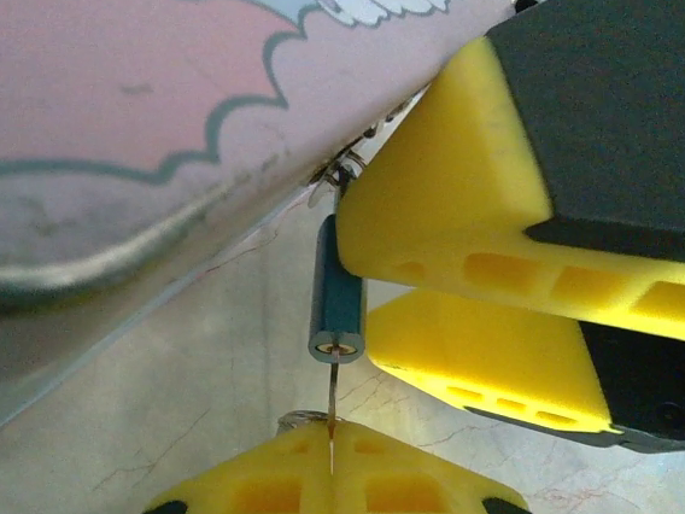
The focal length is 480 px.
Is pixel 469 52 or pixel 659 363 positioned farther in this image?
pixel 659 363

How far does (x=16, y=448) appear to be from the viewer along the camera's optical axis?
3.03 inches

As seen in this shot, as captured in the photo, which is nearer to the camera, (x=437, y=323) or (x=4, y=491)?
(x=4, y=491)

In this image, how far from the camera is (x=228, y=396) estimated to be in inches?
4.21

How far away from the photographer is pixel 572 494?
18.0 cm

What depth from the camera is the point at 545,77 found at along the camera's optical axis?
65 mm

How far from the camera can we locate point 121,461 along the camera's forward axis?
0.283 ft

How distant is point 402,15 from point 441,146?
22mm

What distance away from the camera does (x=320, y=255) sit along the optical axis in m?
0.091

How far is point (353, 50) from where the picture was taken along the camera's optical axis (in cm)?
6.3

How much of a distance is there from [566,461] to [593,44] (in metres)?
0.174

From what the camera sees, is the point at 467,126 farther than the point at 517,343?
No

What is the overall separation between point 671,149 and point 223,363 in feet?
0.306

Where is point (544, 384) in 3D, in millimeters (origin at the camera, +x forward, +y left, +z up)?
(116, -50, -31)

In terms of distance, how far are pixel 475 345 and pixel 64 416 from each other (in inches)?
3.70

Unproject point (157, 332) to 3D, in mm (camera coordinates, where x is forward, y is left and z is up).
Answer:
(103, 41, -17)

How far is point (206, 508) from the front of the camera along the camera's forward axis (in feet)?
0.200

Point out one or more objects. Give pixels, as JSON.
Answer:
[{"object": "key", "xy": [332, 396]}]
